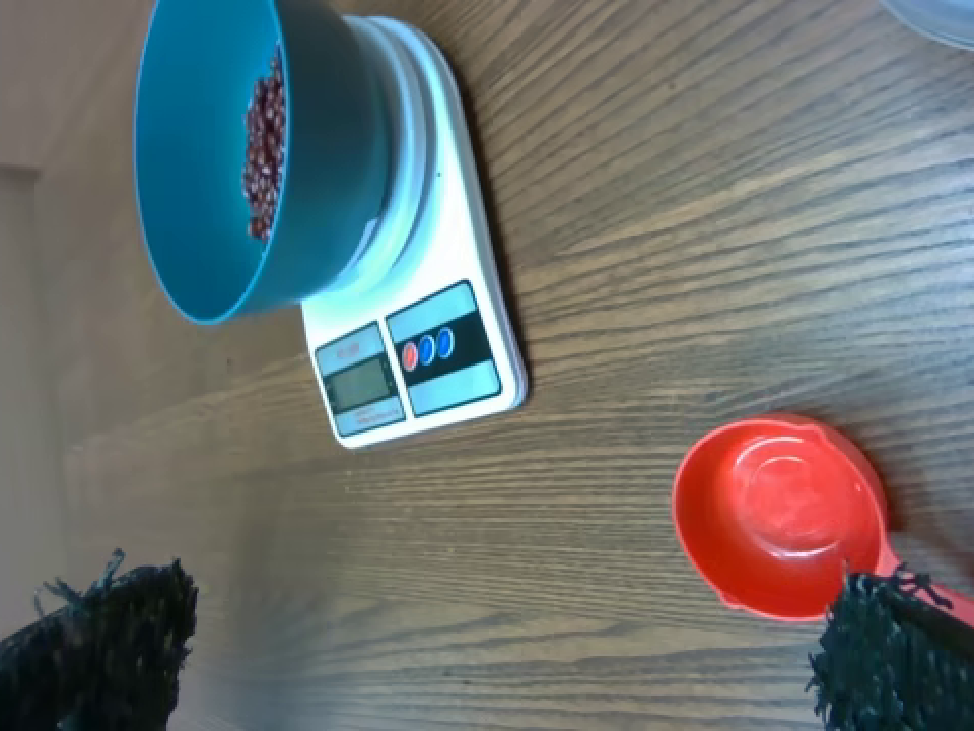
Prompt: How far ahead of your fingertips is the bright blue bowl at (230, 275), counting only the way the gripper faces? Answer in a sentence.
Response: To be level with the bright blue bowl at (230, 275), the gripper must still advance 0.270 m.

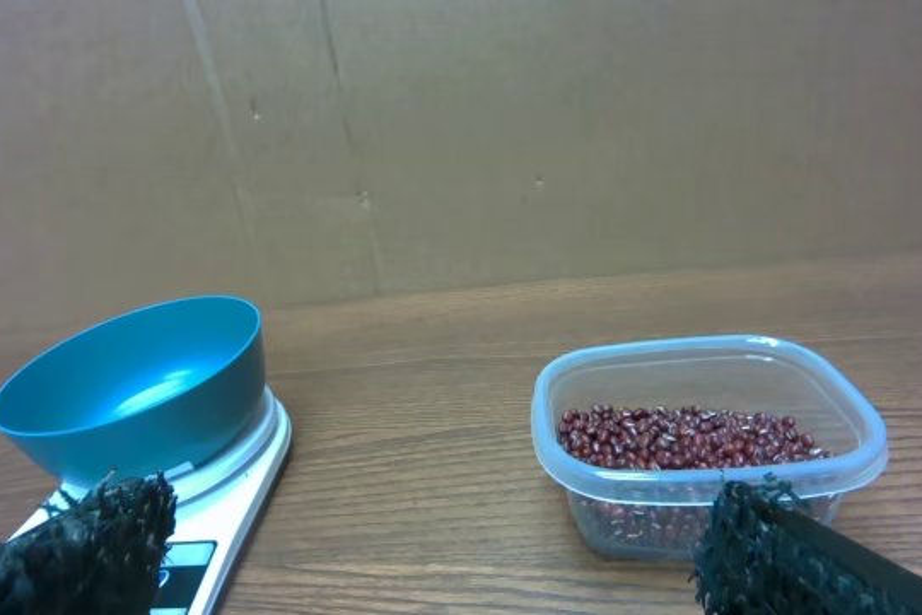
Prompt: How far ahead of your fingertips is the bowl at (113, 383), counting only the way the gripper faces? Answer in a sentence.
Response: To be level with the bowl at (113, 383), the gripper must still advance 0.288 m.

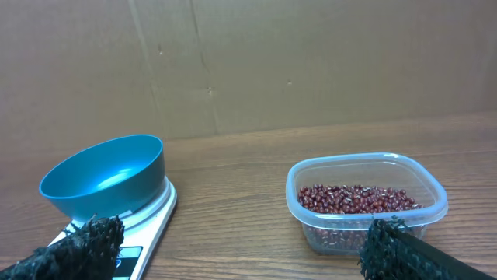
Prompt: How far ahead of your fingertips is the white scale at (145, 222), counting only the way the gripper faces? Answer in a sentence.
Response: To be level with the white scale at (145, 222), the gripper must still advance 0.199 m.

